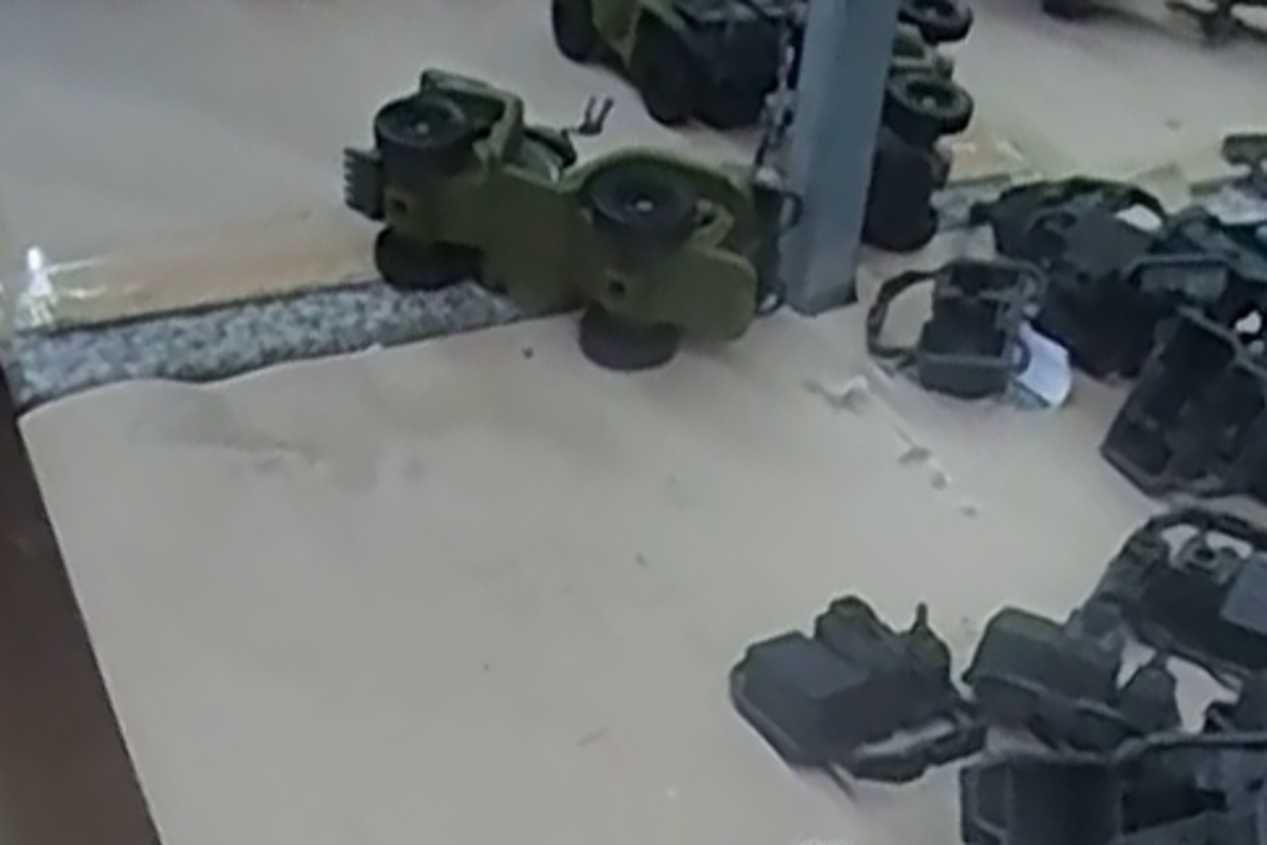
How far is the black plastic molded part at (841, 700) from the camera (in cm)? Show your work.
Edge pixels: (733, 704), (927, 607)
Actual span ≈ 7.1 cm
Span in pixels = √((927 - 733)² + (704 - 607)²) = 217 px
Focal length ≈ 1590 px
Depth = focal length · actual span / span in pixels = 1590 · 7.1 / 217 = 52.0 cm
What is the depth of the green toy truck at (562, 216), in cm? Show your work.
Edge pixels: (345, 150), (759, 310)
Actual span ≈ 20.8 cm
Span in pixels = √((759 - 345)² + (310 - 150)²) = 444 px
Depth = focal length · actual span / span in pixels = 1590 · 20.8 / 444 = 74.5 cm
